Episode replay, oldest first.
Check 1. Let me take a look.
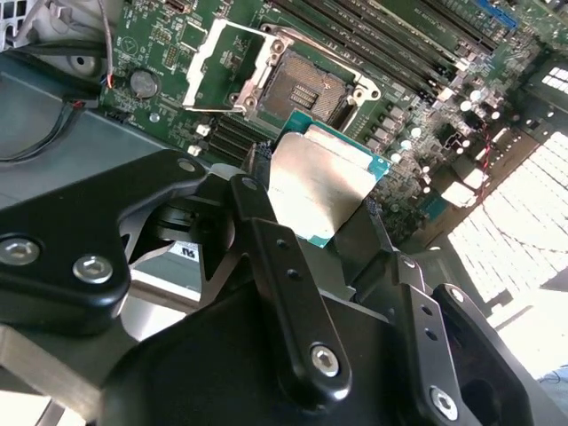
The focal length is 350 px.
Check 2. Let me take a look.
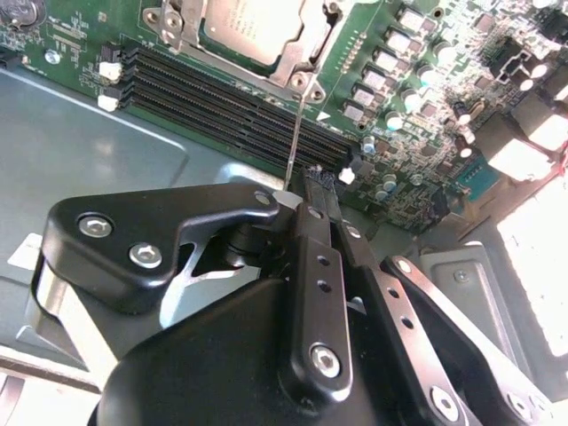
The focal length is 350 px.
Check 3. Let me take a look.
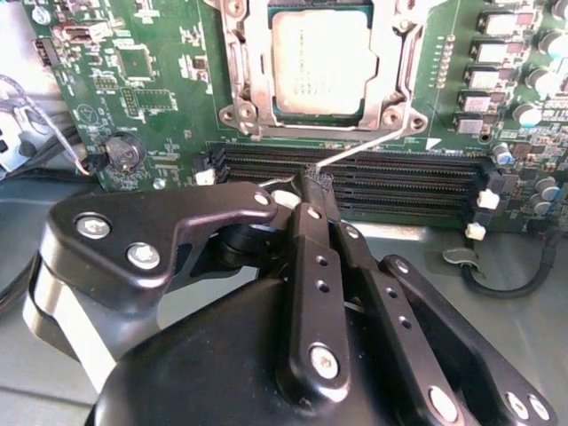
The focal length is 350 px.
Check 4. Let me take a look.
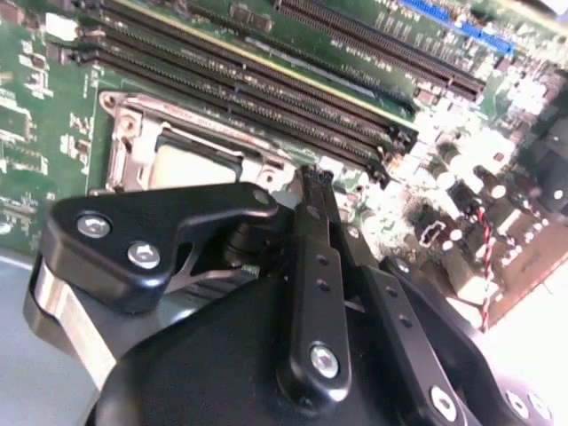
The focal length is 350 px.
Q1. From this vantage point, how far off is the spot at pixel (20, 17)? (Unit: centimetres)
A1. 14.5

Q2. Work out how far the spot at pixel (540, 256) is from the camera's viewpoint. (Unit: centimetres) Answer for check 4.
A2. 16.0

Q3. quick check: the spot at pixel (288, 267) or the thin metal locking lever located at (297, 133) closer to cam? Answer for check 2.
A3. spot at pixel (288, 267)

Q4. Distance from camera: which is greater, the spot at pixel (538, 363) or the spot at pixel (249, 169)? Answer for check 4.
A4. spot at pixel (538, 363)

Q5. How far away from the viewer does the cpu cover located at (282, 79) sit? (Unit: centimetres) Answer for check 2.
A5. 18.3

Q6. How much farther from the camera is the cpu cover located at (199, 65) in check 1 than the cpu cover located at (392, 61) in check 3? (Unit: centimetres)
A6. 6.5

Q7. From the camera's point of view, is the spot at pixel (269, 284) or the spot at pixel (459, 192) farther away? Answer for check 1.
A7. spot at pixel (459, 192)

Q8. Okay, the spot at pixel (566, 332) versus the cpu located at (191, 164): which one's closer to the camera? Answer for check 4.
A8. cpu located at (191, 164)

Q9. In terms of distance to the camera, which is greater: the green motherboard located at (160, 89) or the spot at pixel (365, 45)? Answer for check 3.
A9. green motherboard located at (160, 89)

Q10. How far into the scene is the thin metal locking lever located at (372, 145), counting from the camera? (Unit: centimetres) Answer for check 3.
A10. 17.7

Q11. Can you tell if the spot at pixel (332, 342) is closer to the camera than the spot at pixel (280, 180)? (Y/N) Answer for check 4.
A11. Y

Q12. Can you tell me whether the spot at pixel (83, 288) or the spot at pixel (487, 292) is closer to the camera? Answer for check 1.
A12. spot at pixel (83, 288)

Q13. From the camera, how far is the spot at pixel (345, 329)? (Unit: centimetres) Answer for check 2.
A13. 7.3

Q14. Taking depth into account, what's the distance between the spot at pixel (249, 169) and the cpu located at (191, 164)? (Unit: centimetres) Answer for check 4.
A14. 2.8

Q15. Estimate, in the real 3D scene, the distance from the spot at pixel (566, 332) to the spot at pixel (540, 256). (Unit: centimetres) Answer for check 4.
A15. 10.8

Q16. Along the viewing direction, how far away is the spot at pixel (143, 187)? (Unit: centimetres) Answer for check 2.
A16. 18.9

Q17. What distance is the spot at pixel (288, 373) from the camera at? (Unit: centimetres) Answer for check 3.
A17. 6.0

